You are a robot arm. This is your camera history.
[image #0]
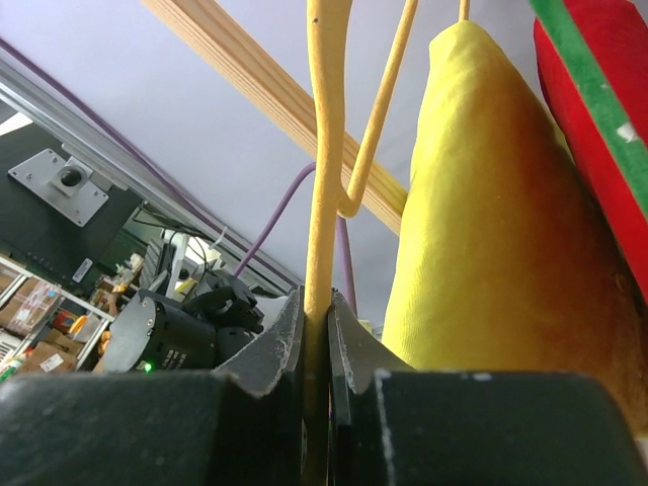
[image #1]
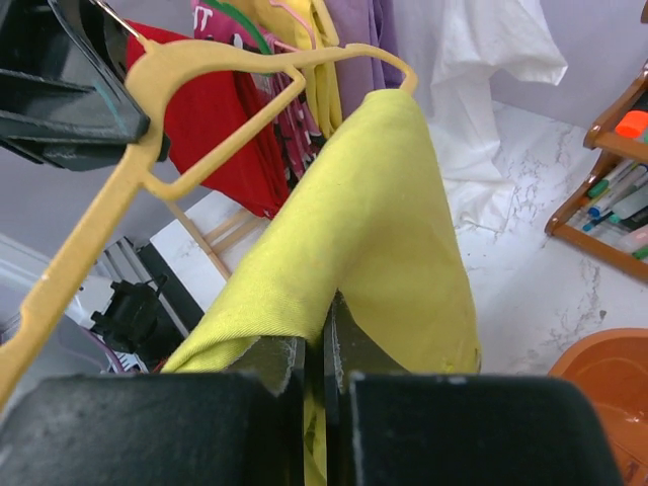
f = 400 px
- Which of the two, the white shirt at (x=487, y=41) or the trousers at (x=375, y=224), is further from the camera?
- the white shirt
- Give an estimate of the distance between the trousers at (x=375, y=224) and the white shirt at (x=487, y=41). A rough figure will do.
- approx. 48 centimetres
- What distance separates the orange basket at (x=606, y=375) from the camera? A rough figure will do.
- approx. 37 centimetres
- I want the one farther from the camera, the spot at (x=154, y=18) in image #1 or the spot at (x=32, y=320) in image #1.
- the spot at (x=154, y=18) in image #1
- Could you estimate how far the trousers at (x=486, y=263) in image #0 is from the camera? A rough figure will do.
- approx. 19 centimetres
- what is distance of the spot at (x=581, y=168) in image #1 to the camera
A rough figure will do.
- approx. 65 centimetres
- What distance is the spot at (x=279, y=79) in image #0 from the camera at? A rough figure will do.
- approx. 20 centimetres
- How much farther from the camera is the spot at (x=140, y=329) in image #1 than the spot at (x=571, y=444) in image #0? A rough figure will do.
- 51 centimetres
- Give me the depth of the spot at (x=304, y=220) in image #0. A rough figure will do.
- approx. 58 centimetres
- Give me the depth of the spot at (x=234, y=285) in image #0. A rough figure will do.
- approx. 36 centimetres
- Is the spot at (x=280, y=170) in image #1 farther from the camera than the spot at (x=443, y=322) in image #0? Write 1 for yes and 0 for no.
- 1
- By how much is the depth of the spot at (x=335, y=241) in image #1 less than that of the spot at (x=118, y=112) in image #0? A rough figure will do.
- 38 centimetres
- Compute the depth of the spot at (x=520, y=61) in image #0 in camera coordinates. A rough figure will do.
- approx. 37 centimetres
